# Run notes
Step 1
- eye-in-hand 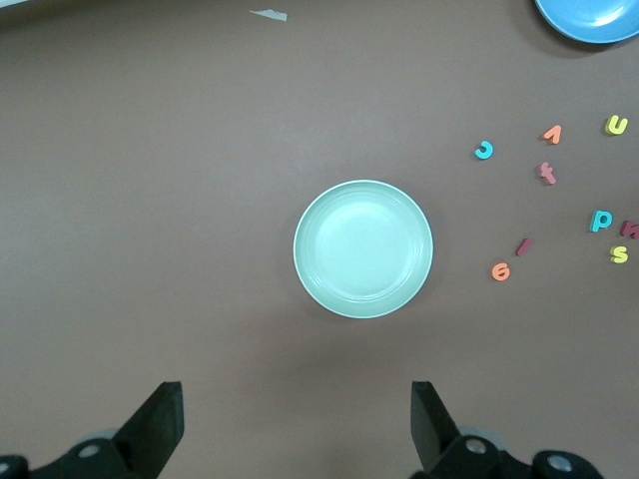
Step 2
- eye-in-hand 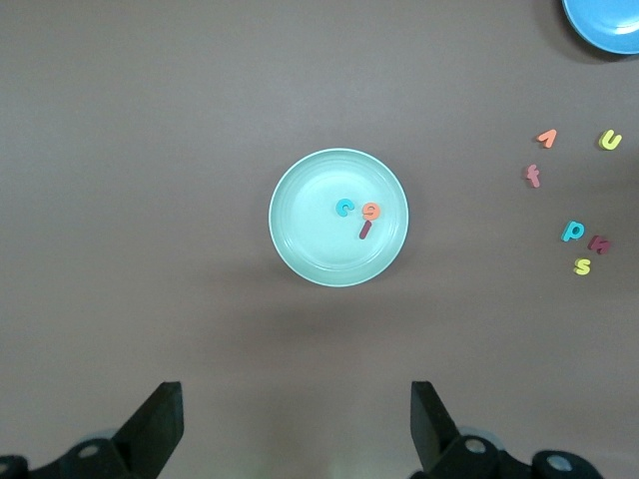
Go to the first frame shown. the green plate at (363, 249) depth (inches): 22.3
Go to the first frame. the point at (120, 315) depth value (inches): 23.2
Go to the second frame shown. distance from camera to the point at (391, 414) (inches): 24.8
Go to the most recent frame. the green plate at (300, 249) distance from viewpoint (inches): 22.4
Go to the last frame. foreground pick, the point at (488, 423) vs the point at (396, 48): point at (396, 48)
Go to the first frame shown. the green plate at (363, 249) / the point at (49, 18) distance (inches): 22.2
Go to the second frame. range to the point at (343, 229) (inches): 22.3
